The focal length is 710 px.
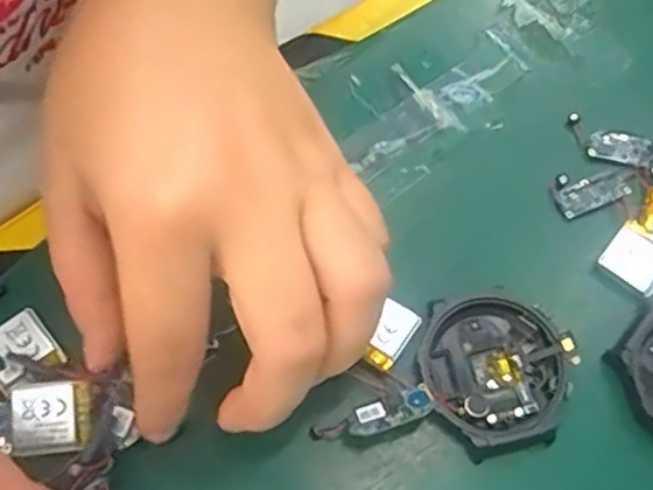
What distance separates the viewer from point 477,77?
28.3 centimetres

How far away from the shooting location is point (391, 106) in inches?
11.03

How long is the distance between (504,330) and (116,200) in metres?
0.133

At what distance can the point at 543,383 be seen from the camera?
229 mm

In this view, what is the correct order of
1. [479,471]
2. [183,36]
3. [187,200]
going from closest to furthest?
[187,200] → [183,36] → [479,471]

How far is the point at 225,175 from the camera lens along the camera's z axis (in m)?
0.181

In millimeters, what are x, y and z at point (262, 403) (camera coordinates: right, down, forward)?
(-17, 42, 190)

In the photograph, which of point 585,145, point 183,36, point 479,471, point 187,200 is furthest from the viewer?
point 585,145

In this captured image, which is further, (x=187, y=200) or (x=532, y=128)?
(x=532, y=128)

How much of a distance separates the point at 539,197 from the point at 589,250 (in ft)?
0.090

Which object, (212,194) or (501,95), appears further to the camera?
(501,95)

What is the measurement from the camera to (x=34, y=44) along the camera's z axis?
0.781 feet

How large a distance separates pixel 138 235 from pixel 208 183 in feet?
0.069

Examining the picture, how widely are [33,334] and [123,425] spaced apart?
46 mm

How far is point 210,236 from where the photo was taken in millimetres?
176

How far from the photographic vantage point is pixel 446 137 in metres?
0.275

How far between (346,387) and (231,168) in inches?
3.43

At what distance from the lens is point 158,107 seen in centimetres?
18.4

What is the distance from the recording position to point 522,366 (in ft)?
0.765

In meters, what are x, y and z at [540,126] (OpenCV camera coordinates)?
(0.085, -0.047, 0.278)

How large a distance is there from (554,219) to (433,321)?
6.6 centimetres

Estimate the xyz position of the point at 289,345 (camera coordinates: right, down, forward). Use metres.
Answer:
(-0.009, 0.025, 0.178)

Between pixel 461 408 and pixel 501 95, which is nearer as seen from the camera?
pixel 461 408
